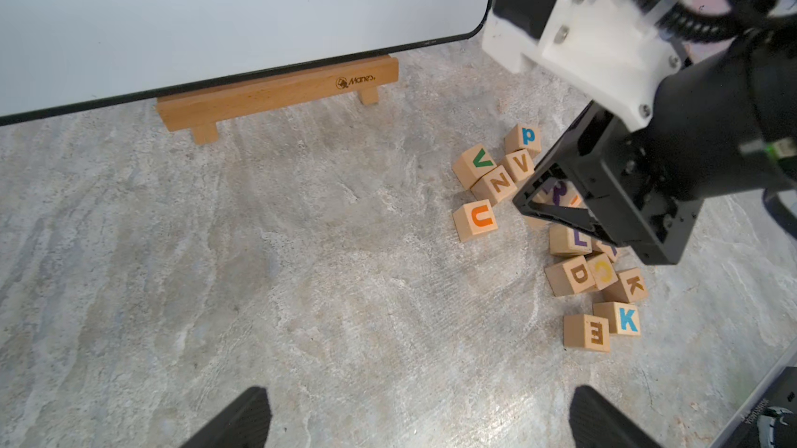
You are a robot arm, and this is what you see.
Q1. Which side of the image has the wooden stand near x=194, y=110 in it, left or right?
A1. left

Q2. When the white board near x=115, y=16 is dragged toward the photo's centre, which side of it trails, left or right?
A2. left

